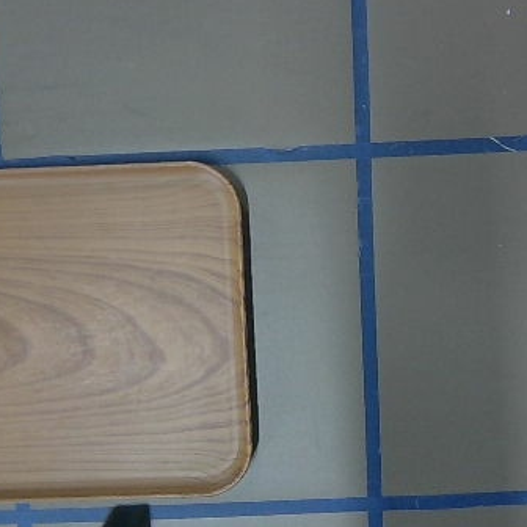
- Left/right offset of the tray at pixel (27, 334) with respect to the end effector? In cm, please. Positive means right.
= -20.7
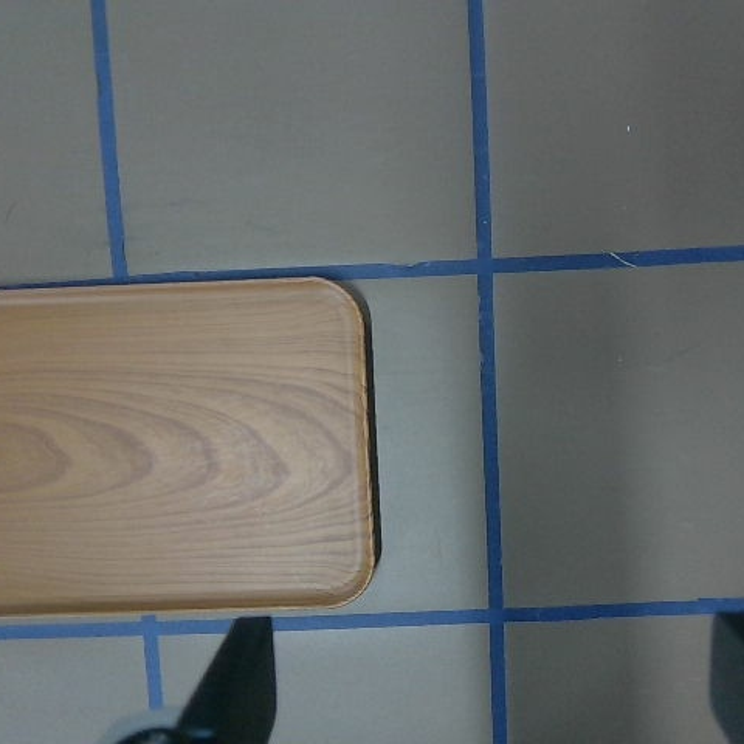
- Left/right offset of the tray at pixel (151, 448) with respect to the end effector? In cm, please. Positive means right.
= -20.7
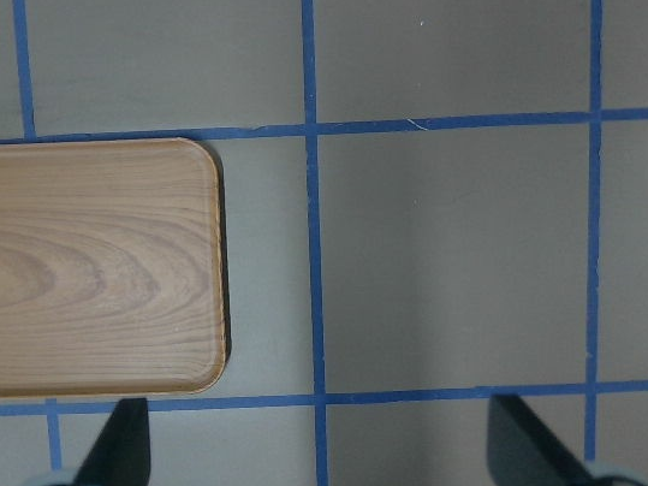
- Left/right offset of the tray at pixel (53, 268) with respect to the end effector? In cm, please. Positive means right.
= -20.7
